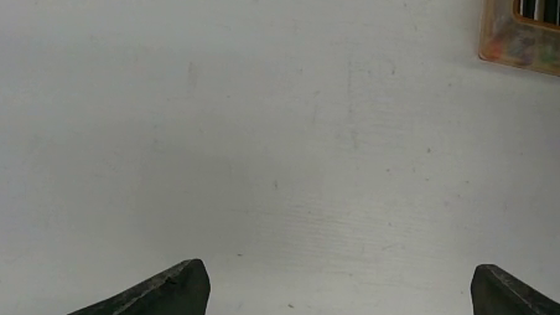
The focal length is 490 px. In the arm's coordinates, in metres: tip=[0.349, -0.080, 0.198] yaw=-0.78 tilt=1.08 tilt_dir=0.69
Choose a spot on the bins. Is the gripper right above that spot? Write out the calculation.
Bins: at (550, 47)
Where the gripper would land: (295, 293)
Gap right in the image ~ 0.167 m
Gap up in the image ~ 0.168 m
Image right, in the arm's axes = (cos(yaw), sin(yaw)) = (cos(-0.78), sin(-0.78)) = (0.711, -0.703)
Image up, in the arm's axes = (-sin(yaw), cos(yaw)) = (0.703, 0.711)
Move = gap right * image right + gap up * image up = 0.167 * (0.711, -0.703) + 0.168 * (0.703, 0.711) = (0.237, 0.002) m
New position = tip + move = (0.349, -0.080) + (0.237, 0.002) = (0.586, -0.078) m
Distance to move = sqrt(0.237**2 + 0.002**2) = 0.237 m
Lined up (within 0.02 m)? 0.237 >= 0.02, so no
